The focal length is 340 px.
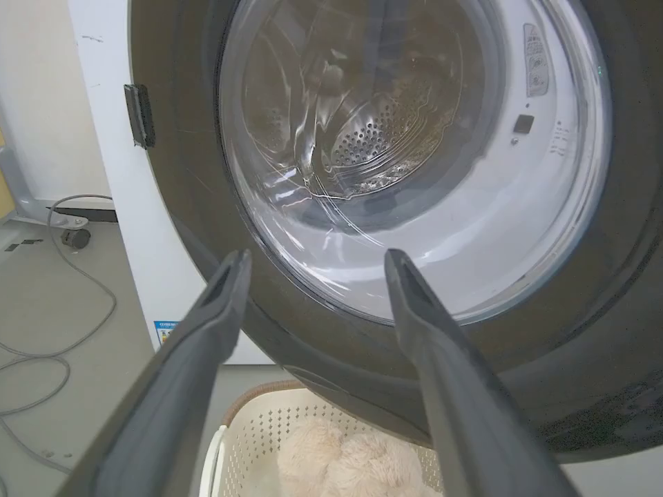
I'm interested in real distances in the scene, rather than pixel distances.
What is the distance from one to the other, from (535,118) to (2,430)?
2.985ft

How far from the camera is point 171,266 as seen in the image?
0.48m

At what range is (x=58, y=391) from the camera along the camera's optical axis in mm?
569

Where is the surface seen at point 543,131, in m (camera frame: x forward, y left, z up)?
(0.418, -0.267, 0.148)

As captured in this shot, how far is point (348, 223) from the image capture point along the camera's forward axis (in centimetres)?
47.8

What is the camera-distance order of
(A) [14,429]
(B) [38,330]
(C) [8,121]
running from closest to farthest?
(A) [14,429] < (B) [38,330] < (C) [8,121]

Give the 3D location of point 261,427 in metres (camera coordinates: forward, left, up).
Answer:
(0.465, 0.098, -0.248)

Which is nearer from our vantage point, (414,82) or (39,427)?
(414,82)

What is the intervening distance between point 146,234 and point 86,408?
35.4 cm

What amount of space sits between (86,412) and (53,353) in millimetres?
172

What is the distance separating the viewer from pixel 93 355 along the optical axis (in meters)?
0.64

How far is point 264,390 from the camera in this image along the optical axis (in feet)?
1.45

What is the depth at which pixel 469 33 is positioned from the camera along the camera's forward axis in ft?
1.16

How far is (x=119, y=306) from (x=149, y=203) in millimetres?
451

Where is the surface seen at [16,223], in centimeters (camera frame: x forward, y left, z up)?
(90.4, 89.9, 6.9)

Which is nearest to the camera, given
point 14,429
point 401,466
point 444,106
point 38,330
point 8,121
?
point 401,466

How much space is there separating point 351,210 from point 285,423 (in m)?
0.32

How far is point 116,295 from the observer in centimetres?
76.5

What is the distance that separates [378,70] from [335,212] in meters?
0.19

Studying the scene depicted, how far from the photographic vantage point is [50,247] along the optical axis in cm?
88.9

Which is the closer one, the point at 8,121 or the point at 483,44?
the point at 483,44

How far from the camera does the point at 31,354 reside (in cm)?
62.2

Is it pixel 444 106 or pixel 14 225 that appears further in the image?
pixel 14 225
